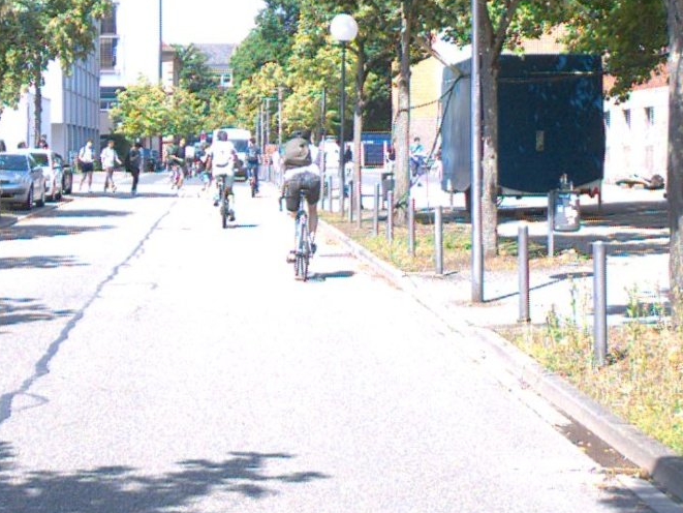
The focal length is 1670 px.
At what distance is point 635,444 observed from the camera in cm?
864

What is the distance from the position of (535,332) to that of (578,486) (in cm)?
495

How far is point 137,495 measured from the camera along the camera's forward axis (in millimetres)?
7415

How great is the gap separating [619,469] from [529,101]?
966 inches

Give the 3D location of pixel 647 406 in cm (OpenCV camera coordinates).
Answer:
(171, 80, 953)

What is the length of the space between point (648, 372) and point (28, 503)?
13.8ft

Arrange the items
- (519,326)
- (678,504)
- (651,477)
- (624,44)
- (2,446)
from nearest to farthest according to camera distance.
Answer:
1. (678,504)
2. (651,477)
3. (2,446)
4. (519,326)
5. (624,44)

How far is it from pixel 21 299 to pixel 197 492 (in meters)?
9.66

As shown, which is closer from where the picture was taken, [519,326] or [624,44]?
[519,326]

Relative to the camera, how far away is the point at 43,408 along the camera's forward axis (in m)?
9.81

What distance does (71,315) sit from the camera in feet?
49.7

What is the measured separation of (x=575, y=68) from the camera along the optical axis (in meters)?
32.4

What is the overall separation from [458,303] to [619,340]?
4060 mm

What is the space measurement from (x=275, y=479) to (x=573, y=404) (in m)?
2.74

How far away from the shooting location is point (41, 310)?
15730 millimetres

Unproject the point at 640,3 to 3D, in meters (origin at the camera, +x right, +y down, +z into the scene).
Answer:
(5.35, -4.31, 30.03)

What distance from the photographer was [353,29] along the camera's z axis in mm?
33200

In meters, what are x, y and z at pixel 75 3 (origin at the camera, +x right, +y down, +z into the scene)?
(-8.21, -7.44, 50.92)

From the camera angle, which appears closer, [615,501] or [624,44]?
[615,501]

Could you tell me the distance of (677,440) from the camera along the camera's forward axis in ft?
27.7

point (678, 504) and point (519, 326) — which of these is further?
point (519, 326)

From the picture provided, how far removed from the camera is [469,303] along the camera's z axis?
636 inches

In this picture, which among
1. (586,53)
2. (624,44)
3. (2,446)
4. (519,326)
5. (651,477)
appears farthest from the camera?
(586,53)
